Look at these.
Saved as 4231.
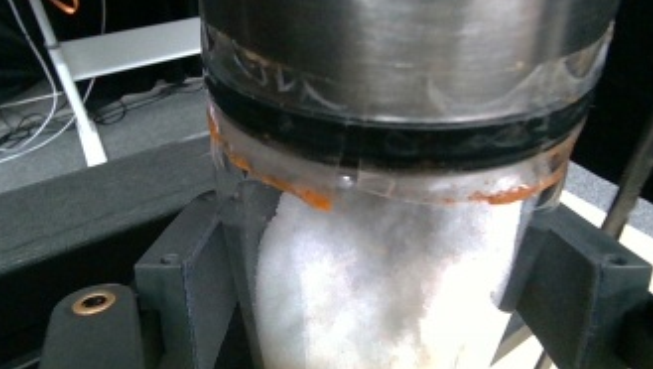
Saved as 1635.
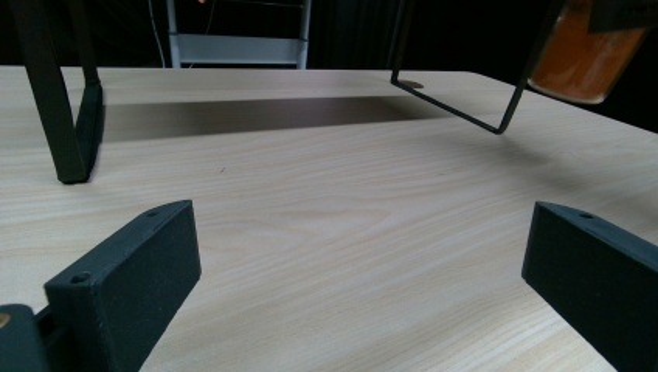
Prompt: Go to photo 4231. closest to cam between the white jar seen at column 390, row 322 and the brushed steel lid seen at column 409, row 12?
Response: The brushed steel lid.

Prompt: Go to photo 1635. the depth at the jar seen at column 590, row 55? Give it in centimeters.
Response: 31.4 centimetres.

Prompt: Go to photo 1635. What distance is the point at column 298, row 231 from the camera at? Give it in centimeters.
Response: 23.0 centimetres.

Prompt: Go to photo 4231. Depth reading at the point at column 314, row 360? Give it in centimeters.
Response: 7.5 centimetres.

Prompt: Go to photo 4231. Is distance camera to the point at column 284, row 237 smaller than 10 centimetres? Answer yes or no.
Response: Yes.

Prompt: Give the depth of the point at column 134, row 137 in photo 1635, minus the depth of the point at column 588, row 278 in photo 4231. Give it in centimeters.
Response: 25.1 centimetres.

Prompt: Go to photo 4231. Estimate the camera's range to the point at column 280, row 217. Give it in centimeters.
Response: 6.2 centimetres.

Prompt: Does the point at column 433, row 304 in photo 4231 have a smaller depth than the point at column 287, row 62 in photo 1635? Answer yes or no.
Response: Yes.

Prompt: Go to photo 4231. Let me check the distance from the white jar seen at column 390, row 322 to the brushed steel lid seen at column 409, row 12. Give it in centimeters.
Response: 4.6 centimetres.

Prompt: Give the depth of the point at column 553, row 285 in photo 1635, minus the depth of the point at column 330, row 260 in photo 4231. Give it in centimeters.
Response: 2.3 centimetres.

